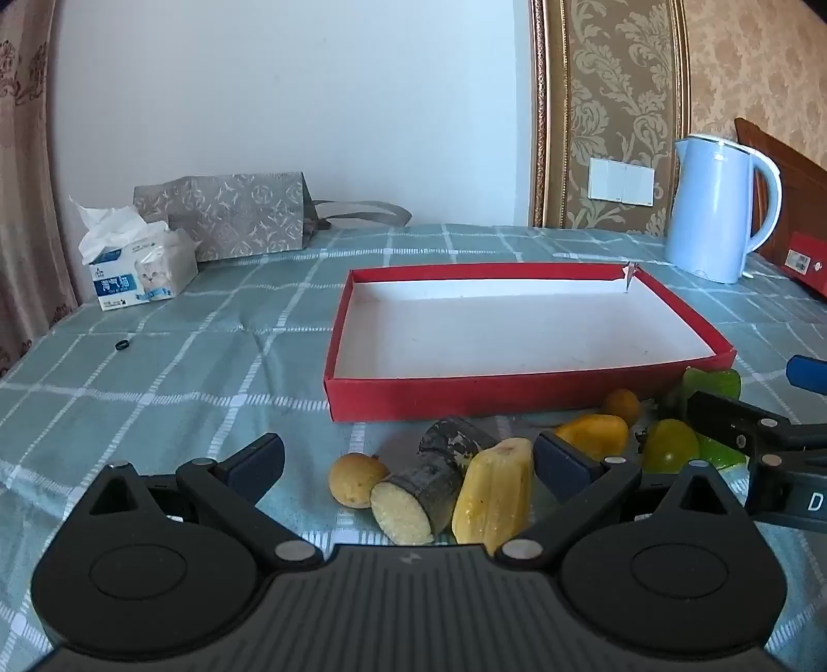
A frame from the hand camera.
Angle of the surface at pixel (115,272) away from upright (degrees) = 1
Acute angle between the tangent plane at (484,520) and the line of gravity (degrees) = 35
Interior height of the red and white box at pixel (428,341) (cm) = 3.1
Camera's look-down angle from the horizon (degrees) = 30
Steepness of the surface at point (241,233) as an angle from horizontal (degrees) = 65
